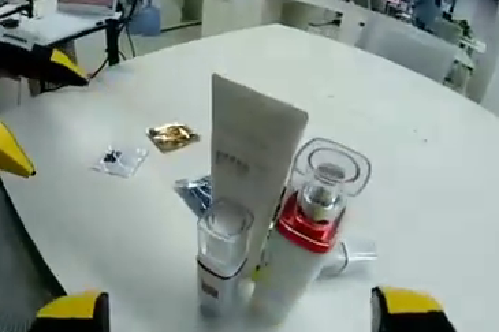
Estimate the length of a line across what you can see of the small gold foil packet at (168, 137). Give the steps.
Actual size ≈ 6.5 cm
Opposite edges: (152, 141), (194, 131)
Apparent size = sqrt((194 - 152)^2 + (141 - 131)^2) = 43 px
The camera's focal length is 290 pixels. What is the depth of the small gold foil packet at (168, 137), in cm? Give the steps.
Distance = focal length * actual size / apparent size = 290 * 6.5 / 43 = 43.8 cm
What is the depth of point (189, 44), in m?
0.793
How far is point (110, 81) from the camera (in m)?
0.567
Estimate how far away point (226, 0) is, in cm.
260.1
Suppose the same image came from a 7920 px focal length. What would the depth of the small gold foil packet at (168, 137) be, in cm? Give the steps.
Distance = focal length * actual size / apparent size = 7920 * 6.5 / 43 = 1197.2 cm
